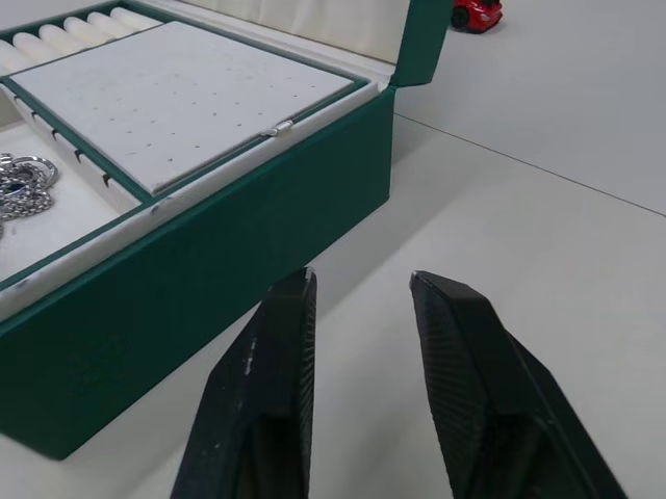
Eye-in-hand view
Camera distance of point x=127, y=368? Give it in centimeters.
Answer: About 13.3cm.
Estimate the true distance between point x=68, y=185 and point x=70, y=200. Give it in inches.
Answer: Looks like 0.5in.
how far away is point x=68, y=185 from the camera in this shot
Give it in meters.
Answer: I'd say 0.209m.
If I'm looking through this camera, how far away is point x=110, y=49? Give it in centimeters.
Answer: Its depth is about 21.1cm.
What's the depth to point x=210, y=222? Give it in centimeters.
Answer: 13.1cm from the camera.
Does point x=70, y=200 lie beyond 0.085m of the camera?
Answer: Yes
